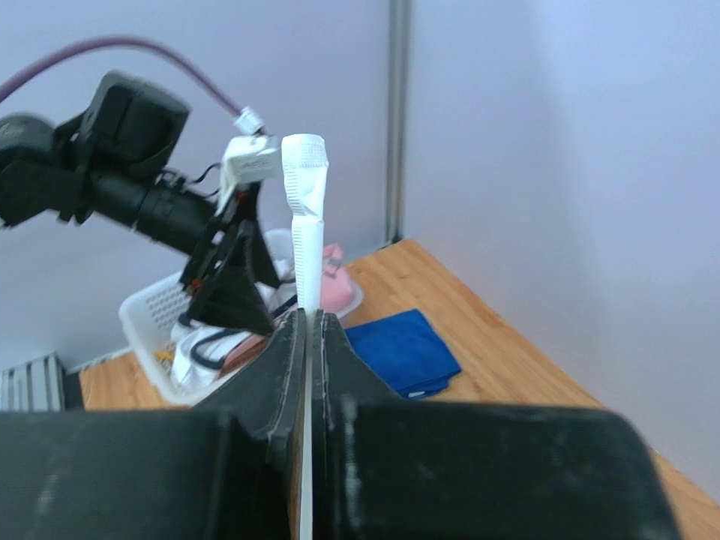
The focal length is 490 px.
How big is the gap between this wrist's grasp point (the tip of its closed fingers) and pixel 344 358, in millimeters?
47

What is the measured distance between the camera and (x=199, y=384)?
70.7 cm

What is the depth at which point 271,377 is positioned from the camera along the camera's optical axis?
91 millimetres

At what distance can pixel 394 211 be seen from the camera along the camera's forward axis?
41.77 inches

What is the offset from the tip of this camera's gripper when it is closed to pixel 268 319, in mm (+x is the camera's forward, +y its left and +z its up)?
(290, 67, -29)

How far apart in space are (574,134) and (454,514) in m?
0.678

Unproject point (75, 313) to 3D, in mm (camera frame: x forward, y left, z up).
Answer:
(815, 510, -79)

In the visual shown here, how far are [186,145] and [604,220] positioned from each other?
0.613m

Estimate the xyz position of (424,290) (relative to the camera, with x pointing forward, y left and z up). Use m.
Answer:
(0.952, -0.120, -0.040)

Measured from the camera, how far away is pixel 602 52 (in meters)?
0.560

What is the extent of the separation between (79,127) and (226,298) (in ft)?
0.598

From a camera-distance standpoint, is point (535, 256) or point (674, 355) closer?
point (674, 355)

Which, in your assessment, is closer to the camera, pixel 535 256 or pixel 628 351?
pixel 628 351

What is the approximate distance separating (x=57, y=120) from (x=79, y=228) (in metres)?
0.177

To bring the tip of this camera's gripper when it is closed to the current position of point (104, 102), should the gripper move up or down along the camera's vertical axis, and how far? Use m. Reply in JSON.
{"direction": "up", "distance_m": 0.143}

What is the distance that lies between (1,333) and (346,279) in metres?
0.601

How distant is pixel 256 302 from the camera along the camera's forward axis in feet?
1.382

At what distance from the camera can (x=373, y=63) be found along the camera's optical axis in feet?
2.780

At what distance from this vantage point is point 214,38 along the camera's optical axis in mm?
688

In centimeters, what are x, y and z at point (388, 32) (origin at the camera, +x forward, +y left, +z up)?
(82.8, -4.7, 40.4)

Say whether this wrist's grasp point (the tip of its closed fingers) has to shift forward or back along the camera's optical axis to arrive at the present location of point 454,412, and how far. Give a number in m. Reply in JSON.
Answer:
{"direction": "back", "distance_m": 0.114}

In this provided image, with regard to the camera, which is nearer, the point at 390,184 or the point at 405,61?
the point at 405,61

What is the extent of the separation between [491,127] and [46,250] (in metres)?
0.723

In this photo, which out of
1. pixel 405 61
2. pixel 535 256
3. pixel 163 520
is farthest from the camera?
pixel 405 61

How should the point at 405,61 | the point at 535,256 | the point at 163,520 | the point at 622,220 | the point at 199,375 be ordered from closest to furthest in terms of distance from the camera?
the point at 163,520
the point at 622,220
the point at 199,375
the point at 535,256
the point at 405,61

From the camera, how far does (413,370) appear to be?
772mm

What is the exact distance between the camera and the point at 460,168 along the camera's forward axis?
84.3 cm
